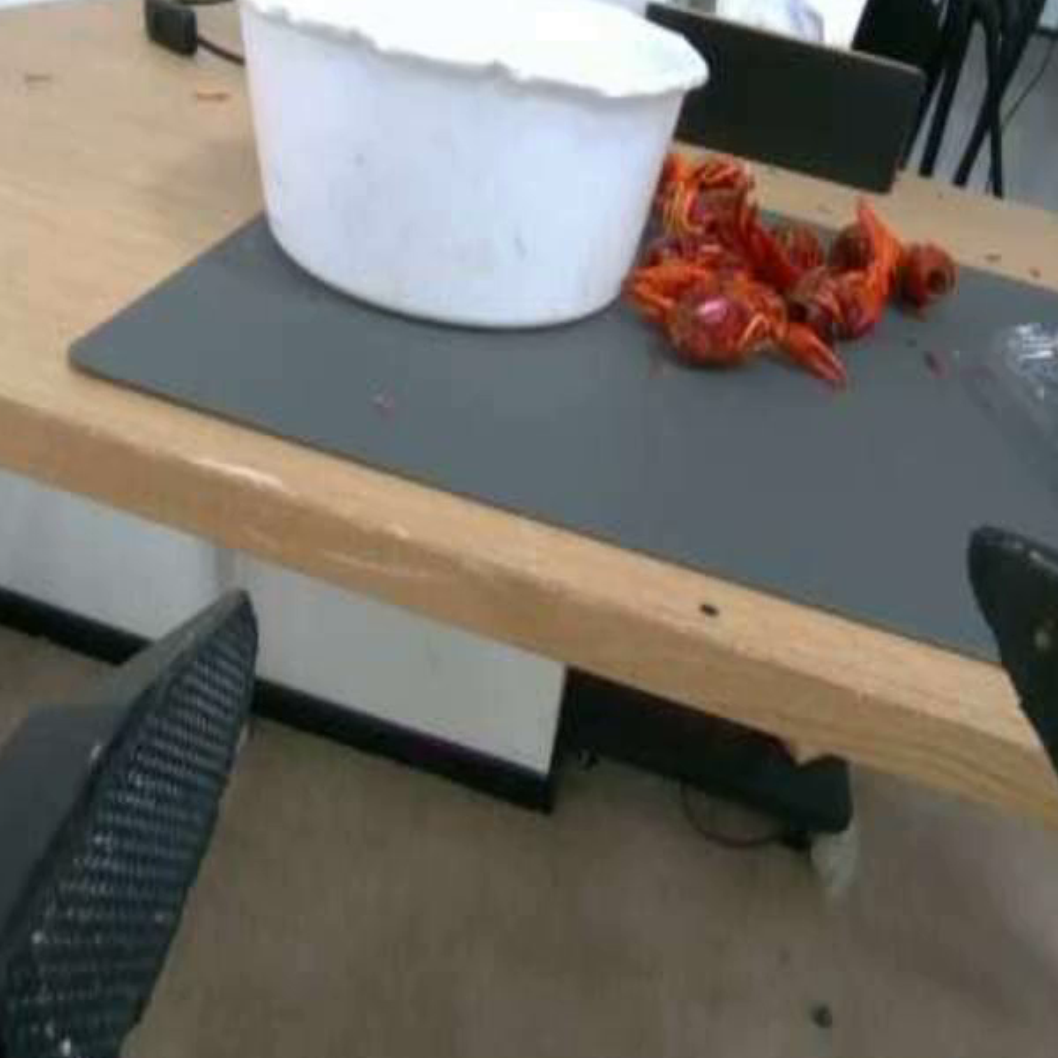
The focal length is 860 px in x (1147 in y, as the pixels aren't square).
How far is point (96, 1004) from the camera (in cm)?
8.1
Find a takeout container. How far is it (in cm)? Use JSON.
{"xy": [462, 124], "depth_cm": 32.5}
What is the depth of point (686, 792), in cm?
131.2
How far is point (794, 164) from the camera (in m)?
0.726
